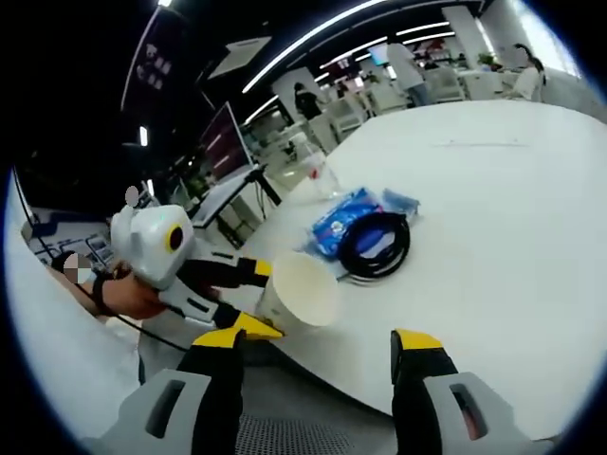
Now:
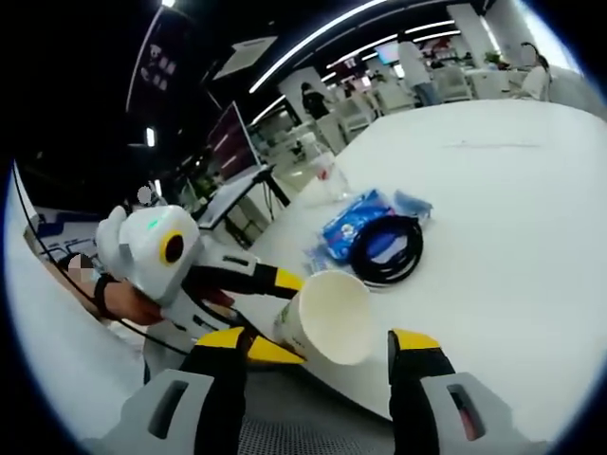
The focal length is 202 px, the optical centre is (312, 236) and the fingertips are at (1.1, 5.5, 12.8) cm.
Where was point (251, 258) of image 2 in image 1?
[235, 253]
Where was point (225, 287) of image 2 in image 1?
[217, 281]
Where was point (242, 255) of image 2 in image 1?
[229, 251]
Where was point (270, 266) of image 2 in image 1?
[252, 259]
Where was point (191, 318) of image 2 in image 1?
[185, 300]
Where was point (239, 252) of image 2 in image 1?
[231, 247]
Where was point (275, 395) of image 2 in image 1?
[273, 390]
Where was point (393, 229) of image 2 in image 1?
[381, 226]
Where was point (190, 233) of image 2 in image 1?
[187, 228]
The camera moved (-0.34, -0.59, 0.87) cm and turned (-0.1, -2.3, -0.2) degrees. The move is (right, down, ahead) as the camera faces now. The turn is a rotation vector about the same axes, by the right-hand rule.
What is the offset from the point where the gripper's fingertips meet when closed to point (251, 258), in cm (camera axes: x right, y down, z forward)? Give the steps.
In image 1: (235, 253)
Lens distortion: small
With the camera's turn undone = (235, 253) rotated by (0.1, 2.3, 0.2) degrees = (244, 252)
Shift in x = 244 − 251 = -7 px, too small to triangulate
Estimated depth ≈ 18.9 cm
Right of the camera ≈ -5.9 cm
Down from the camera ≈ 2.1 cm
From the fingertips = (right, down, depth) − fingertips = (-5.9, 2.1, 18.9) − (1.1, 5.5, 12.8) = (-7.0, -3.4, 6.1) cm
If I closed now, would that point be between the fingertips? no
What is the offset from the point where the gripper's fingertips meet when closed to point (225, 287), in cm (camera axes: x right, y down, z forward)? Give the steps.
In image 1: (217, 281)
Lens distortion: small
With the camera's turn undone = (217, 281) rotated by (0.1, 2.3, 0.2) degrees = (227, 280)
Shift in y = 280 − 287 = -7 px, too small to triangulate
Estimated depth ≈ 18.9 cm
Right of the camera ≈ -9.0 cm
Down from the camera ≈ 5.3 cm
From the fingertips = (right, down, depth) − fingertips = (-9.0, 5.3, 18.9) − (1.1, 5.5, 12.8) = (-10.1, -0.2, 6.1) cm
If I closed now, would that point be between the fingertips? no
